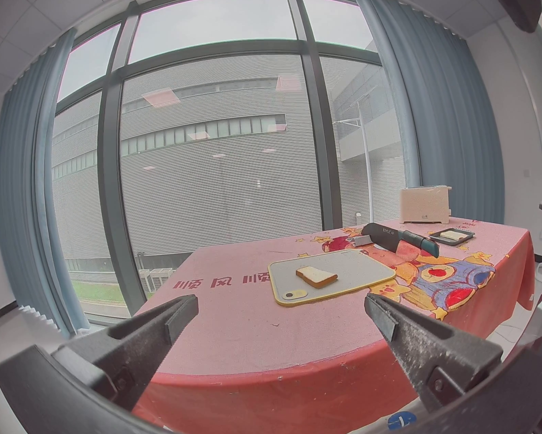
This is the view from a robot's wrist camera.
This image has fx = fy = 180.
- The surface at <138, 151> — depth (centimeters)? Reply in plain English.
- Approximately 100.5 cm.
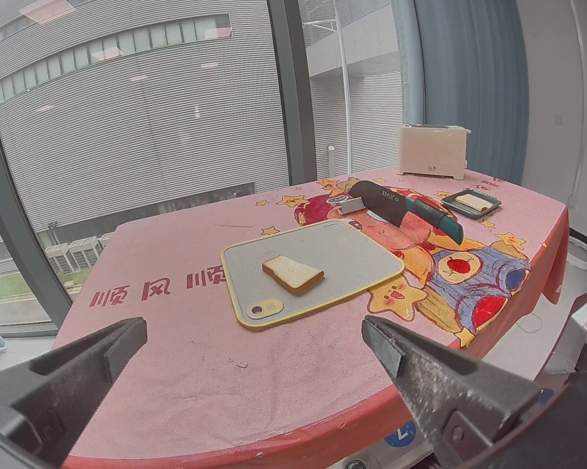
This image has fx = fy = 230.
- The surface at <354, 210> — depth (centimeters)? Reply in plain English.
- Approximately 53.8 cm.
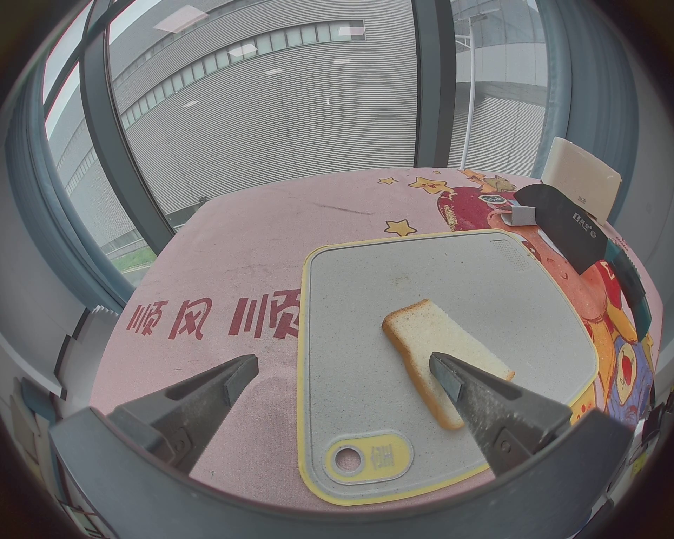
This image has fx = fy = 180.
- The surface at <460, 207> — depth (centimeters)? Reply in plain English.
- Approximately 24.5 cm.
